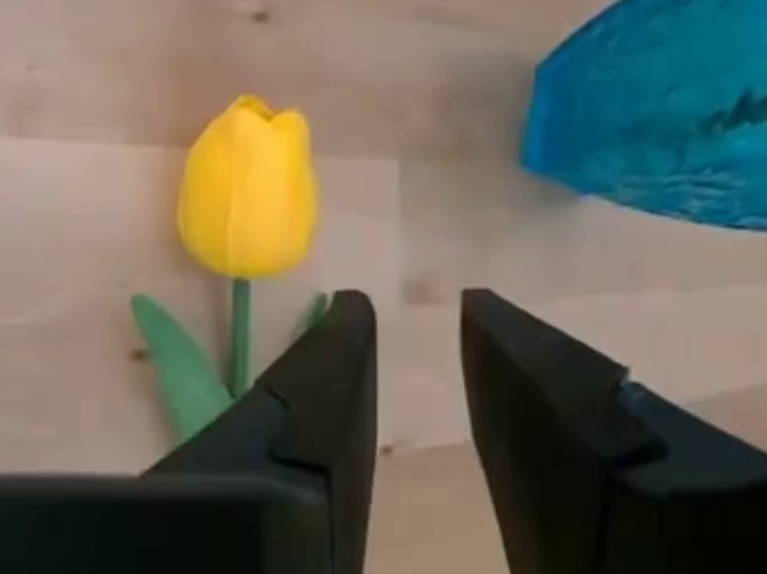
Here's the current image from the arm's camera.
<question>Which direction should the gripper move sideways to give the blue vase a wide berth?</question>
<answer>left</answer>
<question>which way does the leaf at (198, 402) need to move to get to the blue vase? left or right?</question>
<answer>right</answer>
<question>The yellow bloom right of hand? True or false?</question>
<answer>false</answer>
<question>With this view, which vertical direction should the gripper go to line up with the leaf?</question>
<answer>down</answer>
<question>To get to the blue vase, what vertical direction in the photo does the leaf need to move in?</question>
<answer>up</answer>
